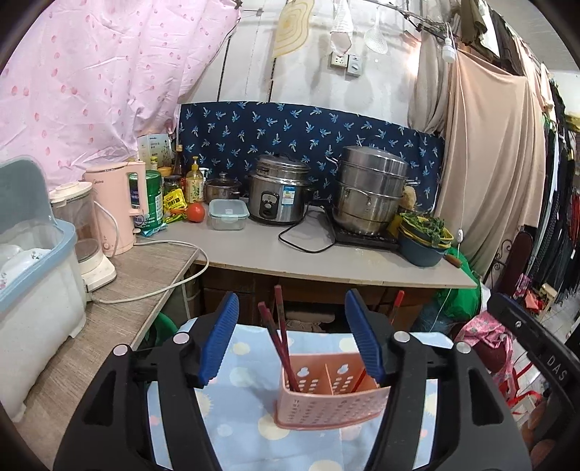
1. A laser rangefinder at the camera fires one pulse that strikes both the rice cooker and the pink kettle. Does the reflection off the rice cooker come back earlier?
no
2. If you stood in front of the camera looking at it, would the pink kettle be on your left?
no
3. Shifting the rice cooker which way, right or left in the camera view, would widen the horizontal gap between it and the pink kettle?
right
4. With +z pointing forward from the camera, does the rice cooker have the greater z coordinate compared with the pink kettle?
yes
